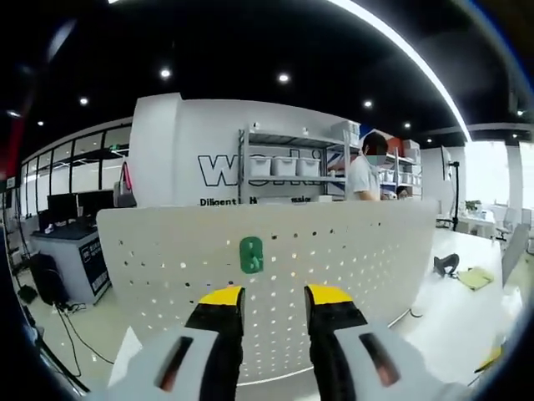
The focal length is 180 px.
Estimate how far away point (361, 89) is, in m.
2.387
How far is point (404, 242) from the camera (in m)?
0.285
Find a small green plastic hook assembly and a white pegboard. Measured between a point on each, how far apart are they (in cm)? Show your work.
Small green plastic hook assembly: pixel (251, 246), depth ≈ 18.8 cm
White pegboard: pixel (169, 255), depth ≈ 16.3 cm
Offset in the image plane ≈ 8.9 cm
Depth offset = 18.8 - 16.3 = 2.5 cm
Straight-line distance = sqrt(offset in the image plane^2 + depth offset^2) = sqrt(8.9^2 + 2.5^2) = 9.2 cm
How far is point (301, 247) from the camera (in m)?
0.208
